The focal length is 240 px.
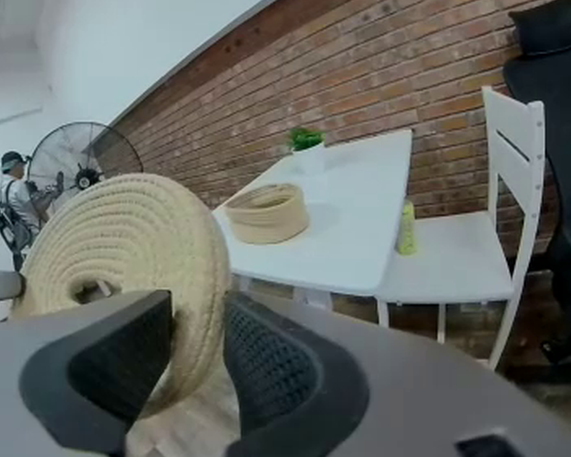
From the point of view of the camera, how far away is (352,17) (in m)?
0.785

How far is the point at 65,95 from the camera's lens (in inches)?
67.58

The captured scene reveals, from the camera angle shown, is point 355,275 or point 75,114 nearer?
point 355,275

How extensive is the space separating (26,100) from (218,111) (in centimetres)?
262.4

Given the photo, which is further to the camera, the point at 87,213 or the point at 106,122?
the point at 106,122

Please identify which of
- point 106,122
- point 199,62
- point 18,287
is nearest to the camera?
point 18,287

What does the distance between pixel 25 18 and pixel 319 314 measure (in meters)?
3.638

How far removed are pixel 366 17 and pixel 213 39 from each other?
2.292 feet

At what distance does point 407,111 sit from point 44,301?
1.160 metres

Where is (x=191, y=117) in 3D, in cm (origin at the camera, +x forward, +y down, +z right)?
(137.3, -70.1, -56.9)

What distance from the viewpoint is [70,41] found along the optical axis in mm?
1234

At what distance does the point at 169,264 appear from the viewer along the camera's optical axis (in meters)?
0.122

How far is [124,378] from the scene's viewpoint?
75 mm

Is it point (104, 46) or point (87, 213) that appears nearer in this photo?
point (87, 213)

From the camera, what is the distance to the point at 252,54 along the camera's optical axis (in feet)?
3.305

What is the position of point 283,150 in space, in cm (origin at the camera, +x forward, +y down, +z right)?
(124.7, -39.4, 0.4)

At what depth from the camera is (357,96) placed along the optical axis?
0.971m

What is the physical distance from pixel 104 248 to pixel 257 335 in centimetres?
11.4

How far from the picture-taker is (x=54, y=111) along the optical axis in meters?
1.825

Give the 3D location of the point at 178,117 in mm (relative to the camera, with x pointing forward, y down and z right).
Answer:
(1412, -735, -683)

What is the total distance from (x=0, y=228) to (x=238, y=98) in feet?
7.753

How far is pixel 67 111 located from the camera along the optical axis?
1862 mm

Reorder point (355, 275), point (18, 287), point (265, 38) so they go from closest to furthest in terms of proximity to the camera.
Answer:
point (18, 287), point (355, 275), point (265, 38)
